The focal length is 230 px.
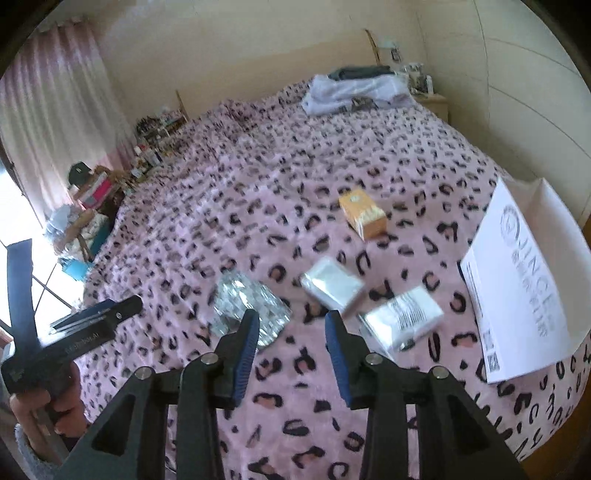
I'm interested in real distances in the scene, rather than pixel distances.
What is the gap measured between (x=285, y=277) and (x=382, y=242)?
172 millimetres

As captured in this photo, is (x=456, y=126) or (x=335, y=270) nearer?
(x=335, y=270)

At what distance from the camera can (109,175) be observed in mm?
1178

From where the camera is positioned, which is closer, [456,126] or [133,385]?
[133,385]

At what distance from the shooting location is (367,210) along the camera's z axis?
0.351 m

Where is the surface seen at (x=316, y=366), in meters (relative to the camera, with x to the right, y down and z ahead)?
(0.035, 0.150, 0.280)

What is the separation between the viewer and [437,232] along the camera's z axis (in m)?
0.327

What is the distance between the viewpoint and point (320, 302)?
341mm

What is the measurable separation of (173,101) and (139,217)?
1412 mm

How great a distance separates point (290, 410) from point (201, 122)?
1.485 m

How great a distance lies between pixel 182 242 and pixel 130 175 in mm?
1480

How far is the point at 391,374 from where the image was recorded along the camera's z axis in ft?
0.225

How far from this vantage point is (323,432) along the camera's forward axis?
0.220 meters

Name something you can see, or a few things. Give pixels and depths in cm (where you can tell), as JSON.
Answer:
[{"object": "crumpled silver foil packet", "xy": [249, 301], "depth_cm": 33.7}, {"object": "orange box", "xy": [364, 214], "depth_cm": 34.8}, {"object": "white pouch", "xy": [331, 284], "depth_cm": 32.0}, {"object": "white cardboard box", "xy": [528, 277]}, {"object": "label", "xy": [405, 319], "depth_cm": 25.4}]

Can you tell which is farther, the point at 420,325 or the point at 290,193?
the point at 290,193

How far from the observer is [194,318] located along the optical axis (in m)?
0.393

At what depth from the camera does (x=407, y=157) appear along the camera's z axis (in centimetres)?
49.1

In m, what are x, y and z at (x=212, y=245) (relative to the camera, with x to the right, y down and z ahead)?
(-0.177, -0.020, 0.494)
